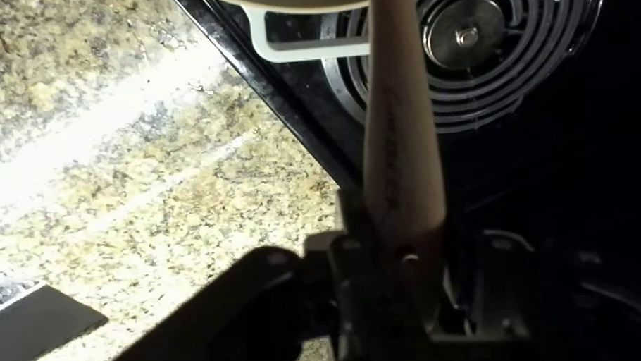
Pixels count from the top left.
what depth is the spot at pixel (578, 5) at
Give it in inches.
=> 15.9 inches, roughly.
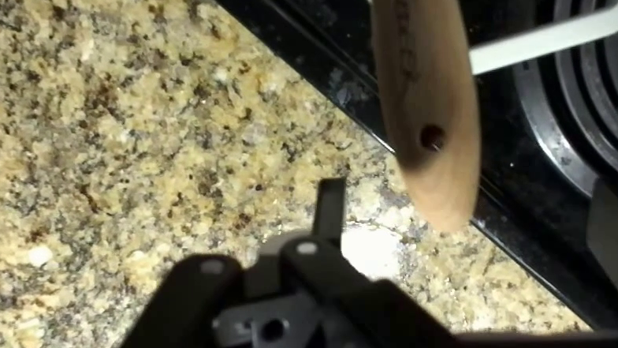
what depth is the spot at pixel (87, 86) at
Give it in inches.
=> 14.0 inches, roughly.
